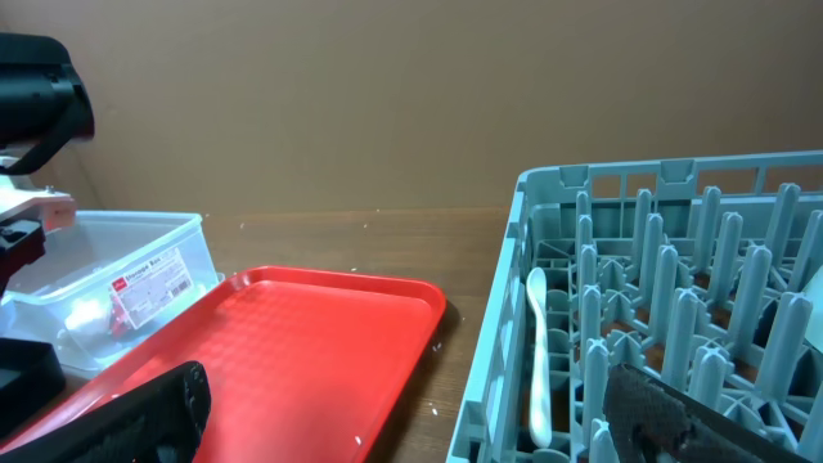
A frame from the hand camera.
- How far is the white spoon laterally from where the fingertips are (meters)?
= right 0.105
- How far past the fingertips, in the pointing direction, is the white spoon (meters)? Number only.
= 0.228
